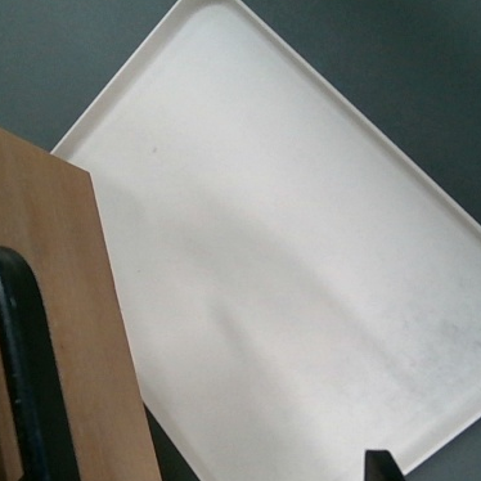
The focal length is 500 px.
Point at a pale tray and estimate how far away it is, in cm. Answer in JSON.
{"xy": [322, 314], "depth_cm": 35.9}
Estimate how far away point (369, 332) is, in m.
0.347
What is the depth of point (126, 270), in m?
0.416
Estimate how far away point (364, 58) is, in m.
0.356
